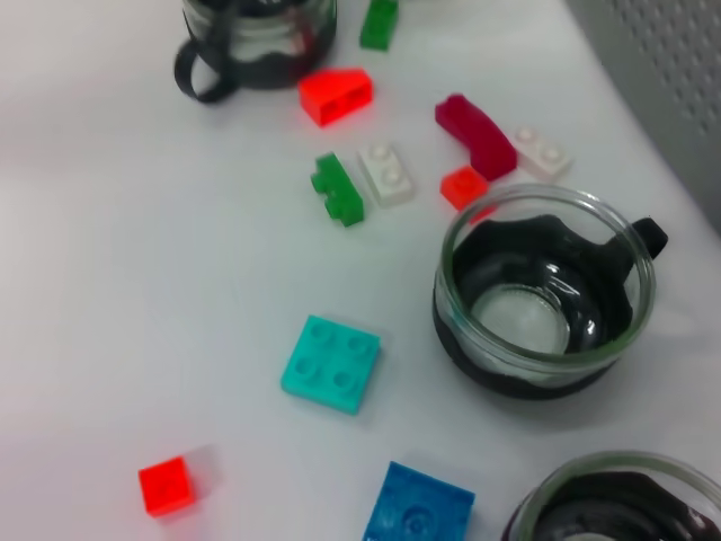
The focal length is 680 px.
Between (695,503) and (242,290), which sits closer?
(695,503)

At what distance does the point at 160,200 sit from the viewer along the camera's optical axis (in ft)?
1.043

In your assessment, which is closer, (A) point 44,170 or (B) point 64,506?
(B) point 64,506

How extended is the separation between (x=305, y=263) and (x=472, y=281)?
0.073 m

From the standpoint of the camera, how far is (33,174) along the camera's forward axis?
12.79 inches

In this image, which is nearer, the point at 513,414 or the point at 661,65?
the point at 513,414

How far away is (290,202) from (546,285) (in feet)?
0.399

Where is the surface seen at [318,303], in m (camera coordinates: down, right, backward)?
(0.013, -0.021, -0.290)

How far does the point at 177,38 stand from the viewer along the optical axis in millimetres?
375

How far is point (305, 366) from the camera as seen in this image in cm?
26.6

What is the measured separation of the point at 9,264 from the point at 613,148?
28.3cm

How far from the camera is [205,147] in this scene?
335mm

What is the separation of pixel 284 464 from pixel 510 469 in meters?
0.084

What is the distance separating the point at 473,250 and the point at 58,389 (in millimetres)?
173

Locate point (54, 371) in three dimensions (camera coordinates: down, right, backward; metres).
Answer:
(0.039, -0.124, -0.273)

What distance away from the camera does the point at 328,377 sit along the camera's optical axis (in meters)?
0.264

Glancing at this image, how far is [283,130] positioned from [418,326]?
12.6cm

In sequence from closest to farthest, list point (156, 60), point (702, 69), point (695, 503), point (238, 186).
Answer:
point (695, 503) → point (702, 69) → point (238, 186) → point (156, 60)

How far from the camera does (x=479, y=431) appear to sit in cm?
26.3

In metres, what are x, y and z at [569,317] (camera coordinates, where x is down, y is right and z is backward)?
(0.018, 0.083, -0.283)

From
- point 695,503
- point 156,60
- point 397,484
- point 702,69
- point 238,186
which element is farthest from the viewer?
point 156,60

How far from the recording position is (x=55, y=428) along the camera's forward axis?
261 mm

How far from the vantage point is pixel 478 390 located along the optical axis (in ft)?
0.889
